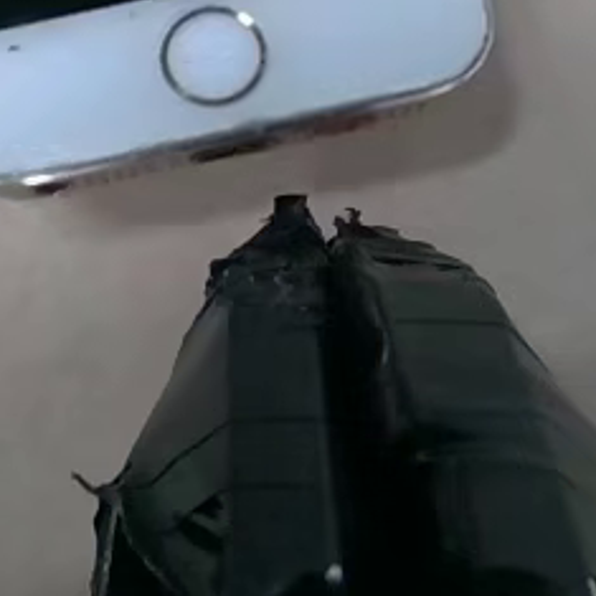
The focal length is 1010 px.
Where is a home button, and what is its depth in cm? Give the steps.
Location: (214, 57)
Opposite edges: (163, 57), (265, 57)
Size in the image = 265 - 163 = 102 px
True size ≈ 1.0 cm
Depth = focal length · true size / size in the image = 1010 · 1.0 / 102 = 9.9 cm
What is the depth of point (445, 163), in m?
0.115
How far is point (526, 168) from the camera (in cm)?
11.5
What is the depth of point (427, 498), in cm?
6.1
